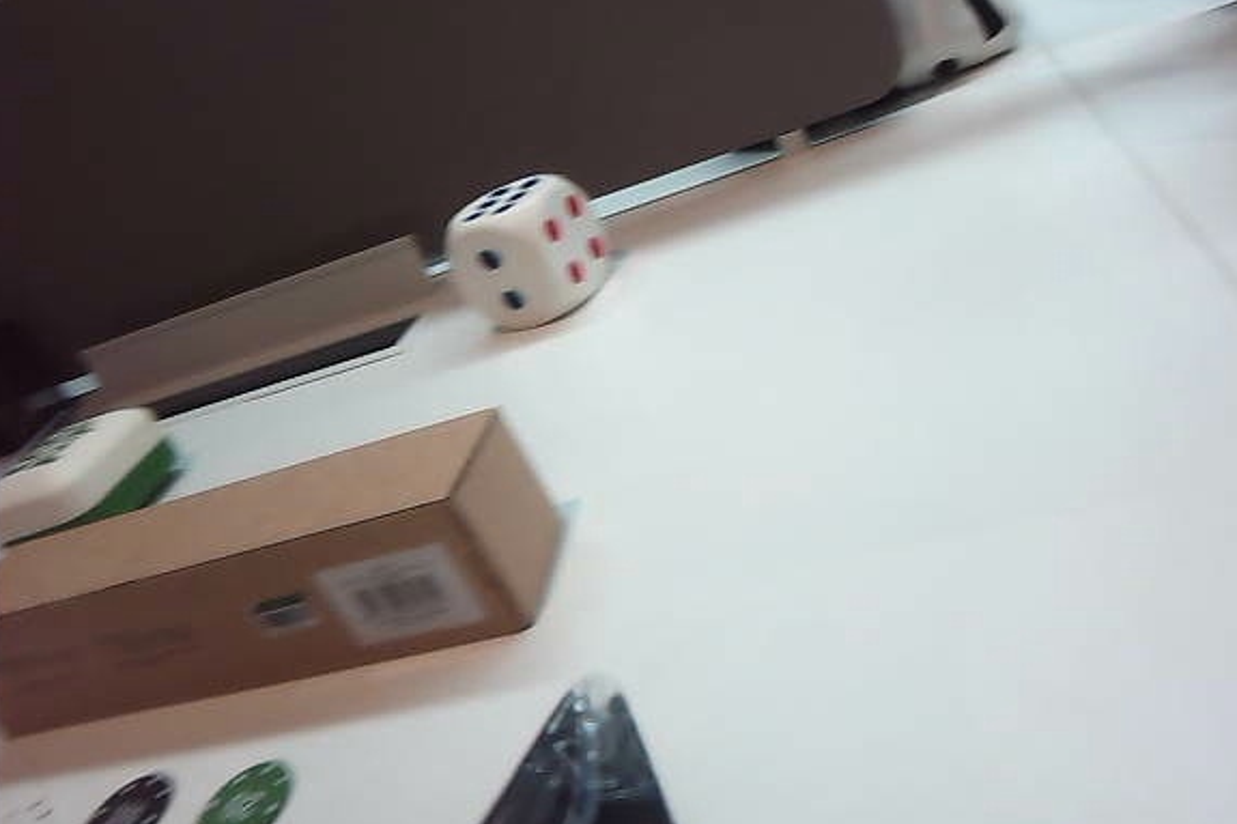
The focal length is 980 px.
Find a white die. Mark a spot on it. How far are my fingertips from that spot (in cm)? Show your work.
Where the fingertips would meet: pixel (594, 696), depth ≈ 9.6 cm
White die: pixel (528, 246), depth ≈ 63.1 cm
Forward = object depth − fingertip depth = 63.1 − 9.6 = 53.5 cm
Right of the fingertips ≈ -9.3 cm
Down from the fingertips ≈ -8.2 cm
Total distance = √(forward² + right² + down²) = √(53.5² + (-9.3)² + (-8.2)²) = 54.9 cm
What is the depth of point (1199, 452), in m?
0.330
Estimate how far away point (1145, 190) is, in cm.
50.1
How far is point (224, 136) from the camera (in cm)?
80.0
